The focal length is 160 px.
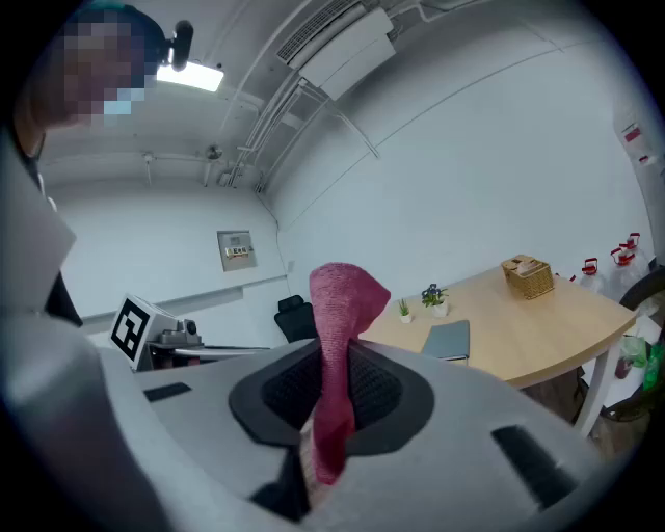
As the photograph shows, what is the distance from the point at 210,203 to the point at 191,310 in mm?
1480

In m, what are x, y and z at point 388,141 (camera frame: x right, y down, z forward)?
(0.522, -1.141, 1.241)

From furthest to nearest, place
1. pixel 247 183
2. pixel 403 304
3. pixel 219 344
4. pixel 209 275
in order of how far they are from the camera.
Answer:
1. pixel 247 183
2. pixel 209 275
3. pixel 219 344
4. pixel 403 304

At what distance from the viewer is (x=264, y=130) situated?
1546mm

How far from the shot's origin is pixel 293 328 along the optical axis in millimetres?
1840

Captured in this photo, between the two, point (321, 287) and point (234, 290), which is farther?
point (234, 290)

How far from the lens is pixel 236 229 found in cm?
202.2

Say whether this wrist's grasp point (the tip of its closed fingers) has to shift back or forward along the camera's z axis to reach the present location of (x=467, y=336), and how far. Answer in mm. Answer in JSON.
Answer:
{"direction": "forward", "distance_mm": 279}

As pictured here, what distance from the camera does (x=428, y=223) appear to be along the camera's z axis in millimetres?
1149

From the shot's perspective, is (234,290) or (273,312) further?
(273,312)

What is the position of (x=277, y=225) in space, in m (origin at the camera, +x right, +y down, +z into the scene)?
(-0.942, -0.589, 2.523)

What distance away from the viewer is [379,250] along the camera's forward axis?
1.460 meters

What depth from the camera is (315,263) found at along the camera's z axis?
6.696ft

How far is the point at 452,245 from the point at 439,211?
0.960 feet

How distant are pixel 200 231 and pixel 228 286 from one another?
0.810 m

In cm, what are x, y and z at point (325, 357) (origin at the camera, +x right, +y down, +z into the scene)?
(-0.5, 6.2, 9.0)

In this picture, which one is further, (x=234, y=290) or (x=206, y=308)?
(x=234, y=290)

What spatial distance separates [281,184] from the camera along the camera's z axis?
7.700 feet

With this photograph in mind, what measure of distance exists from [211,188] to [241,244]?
1.044 m

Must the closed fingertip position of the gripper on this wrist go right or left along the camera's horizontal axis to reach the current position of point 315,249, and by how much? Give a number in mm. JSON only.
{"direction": "left", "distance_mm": 232}

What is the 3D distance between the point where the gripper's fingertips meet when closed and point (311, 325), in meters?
2.017

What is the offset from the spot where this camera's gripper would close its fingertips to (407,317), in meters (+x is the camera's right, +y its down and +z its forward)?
(0.391, 0.241, 0.633)

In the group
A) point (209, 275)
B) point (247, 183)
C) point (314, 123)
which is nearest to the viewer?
point (209, 275)

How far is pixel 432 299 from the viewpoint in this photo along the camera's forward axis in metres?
0.630

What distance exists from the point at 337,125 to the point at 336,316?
222.9cm

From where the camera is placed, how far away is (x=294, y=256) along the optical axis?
2.311 m

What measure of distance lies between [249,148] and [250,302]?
206.5cm
